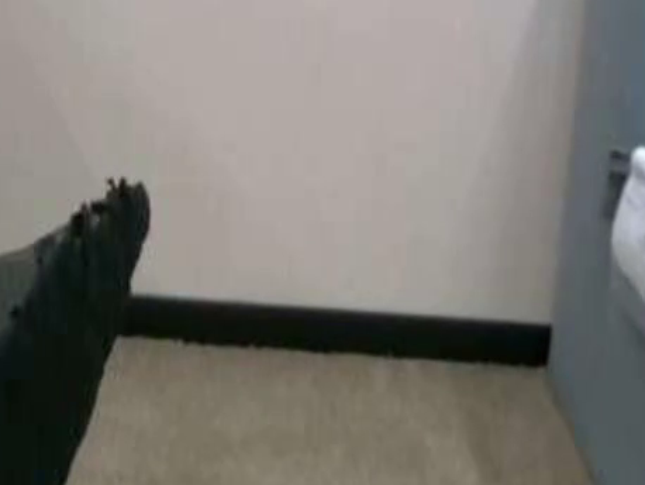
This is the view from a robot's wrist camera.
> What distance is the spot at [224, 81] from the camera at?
The spot at [224, 81] sits about 0.912 metres away.
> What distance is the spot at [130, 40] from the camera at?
The spot at [130, 40] sits about 0.901 metres away.
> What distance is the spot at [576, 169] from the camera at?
The spot at [576, 169] sits about 0.893 metres away.
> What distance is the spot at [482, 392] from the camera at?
The spot at [482, 392] sits about 0.929 metres away.
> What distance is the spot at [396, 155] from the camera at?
The spot at [396, 155] sits about 0.933 metres away.
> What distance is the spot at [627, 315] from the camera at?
The spot at [627, 315] sits about 0.683 metres away.
